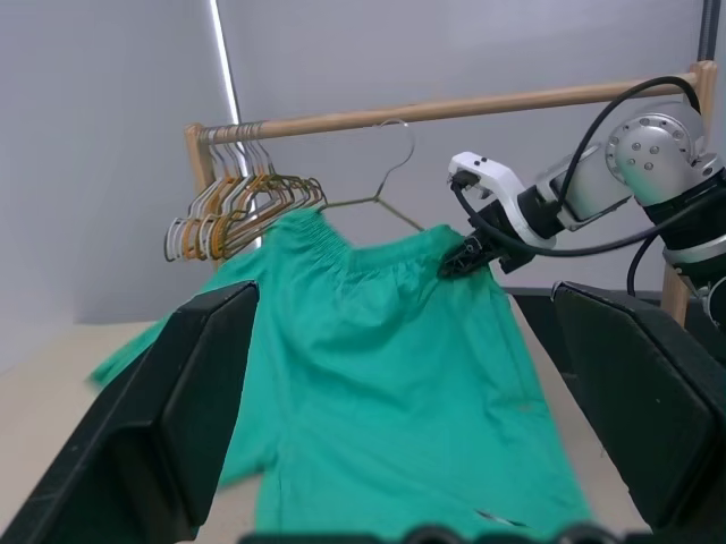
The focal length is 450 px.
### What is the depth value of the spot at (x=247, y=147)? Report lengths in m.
The spot at (x=247, y=147) sits about 0.730 meters away.

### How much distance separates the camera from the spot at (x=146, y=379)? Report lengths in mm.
I'd say 64 millimeters.

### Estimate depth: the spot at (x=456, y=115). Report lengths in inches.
Estimated at 25.6 inches.

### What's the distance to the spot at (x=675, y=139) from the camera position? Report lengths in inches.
About 12.3 inches.

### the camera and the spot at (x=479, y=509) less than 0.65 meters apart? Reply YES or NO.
YES

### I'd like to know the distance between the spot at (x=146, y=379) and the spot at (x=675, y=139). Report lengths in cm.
It comes to 37.0 centimeters.

